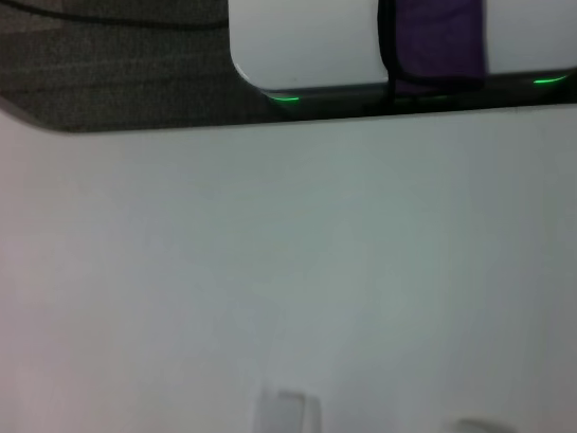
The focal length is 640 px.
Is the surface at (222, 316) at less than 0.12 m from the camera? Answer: no
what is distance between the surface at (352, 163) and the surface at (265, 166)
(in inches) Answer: 1.1 in
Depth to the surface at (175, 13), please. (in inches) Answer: 42.0 in
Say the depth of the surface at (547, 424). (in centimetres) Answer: 19.7 cm
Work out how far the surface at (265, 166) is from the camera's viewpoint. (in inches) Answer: 8.3 in
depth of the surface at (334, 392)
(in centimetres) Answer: 20.7 cm
